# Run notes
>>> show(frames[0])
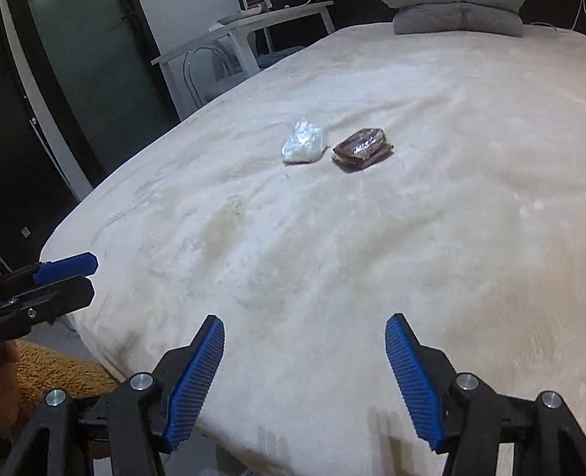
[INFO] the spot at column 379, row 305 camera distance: 207 millimeters
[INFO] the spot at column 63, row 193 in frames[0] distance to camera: 999 millimeters
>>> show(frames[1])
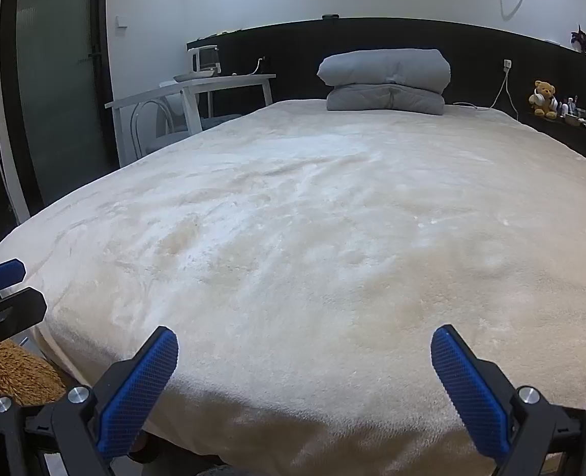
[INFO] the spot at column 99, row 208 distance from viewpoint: 469 millimeters
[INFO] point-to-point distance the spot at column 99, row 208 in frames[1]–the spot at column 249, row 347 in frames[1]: 402 millimeters
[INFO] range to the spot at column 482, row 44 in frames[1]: 1427 millimeters
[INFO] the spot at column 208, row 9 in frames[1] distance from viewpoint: 1846 millimeters
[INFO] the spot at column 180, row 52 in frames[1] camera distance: 1947 millimeters
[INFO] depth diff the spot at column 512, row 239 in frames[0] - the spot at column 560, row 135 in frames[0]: -73 millimeters
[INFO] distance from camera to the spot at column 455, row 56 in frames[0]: 618 millimeters
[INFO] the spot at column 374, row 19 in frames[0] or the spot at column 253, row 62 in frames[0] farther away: The spot at column 374, row 19 in frames[0]
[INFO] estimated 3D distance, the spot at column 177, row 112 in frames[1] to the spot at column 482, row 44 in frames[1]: 2059 millimeters
